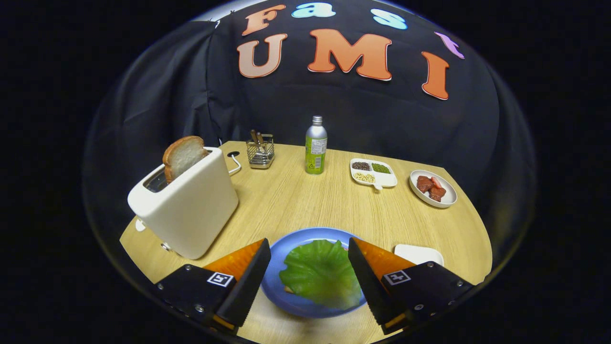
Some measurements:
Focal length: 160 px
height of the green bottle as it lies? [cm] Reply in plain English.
Its top is 19.5 cm up.
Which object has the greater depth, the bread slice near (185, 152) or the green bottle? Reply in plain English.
I'd go with the green bottle.
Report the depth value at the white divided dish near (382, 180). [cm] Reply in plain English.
Approximately 47.1 cm.
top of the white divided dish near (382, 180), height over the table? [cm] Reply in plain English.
It reaches 1.9 cm.
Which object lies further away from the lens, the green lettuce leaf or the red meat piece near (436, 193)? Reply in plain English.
The red meat piece is further.
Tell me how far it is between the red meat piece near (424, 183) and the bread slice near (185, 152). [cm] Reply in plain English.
Approximately 65.4 cm.
